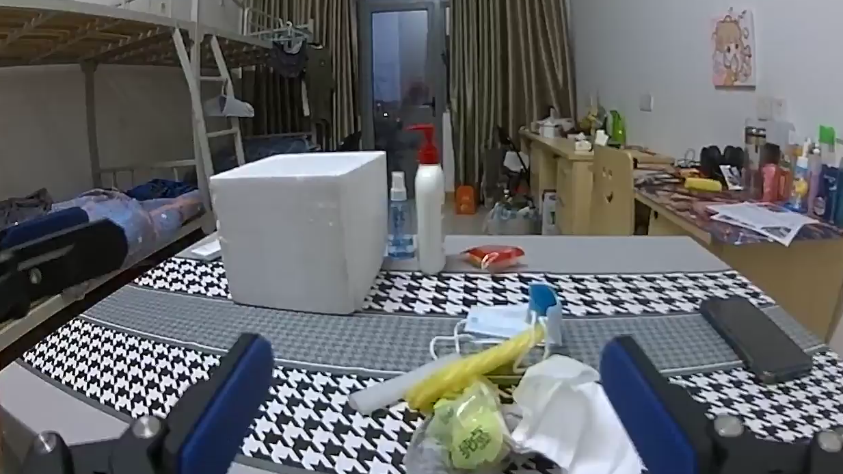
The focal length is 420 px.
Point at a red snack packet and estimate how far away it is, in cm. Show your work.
Location: (493, 256)
Endpoints: (463, 258), (522, 258)
Size in the image = 522 − 463 = 59 px
True size ≈ 8.5 cm
Distance from the camera = focal length × true size ÷ size in the image = 420 × 8.5 ÷ 59 = 60.5 cm
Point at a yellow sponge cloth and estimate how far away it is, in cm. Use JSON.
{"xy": [469, 368], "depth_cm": 28.4}
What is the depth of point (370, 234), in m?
0.511
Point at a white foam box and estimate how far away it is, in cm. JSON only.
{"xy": [301, 228], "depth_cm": 42.8}
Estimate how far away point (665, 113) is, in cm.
194.1
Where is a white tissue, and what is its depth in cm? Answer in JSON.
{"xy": [578, 426], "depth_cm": 25.3}
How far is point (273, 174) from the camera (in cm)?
42.2
